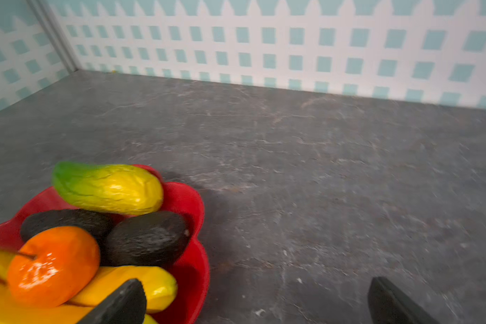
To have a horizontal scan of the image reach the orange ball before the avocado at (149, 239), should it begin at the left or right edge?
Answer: Left
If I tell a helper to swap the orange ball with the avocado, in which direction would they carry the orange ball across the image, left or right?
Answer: Right
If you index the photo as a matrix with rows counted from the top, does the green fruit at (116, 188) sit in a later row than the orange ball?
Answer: No
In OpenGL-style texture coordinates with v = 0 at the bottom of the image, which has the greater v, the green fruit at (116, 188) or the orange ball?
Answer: The green fruit
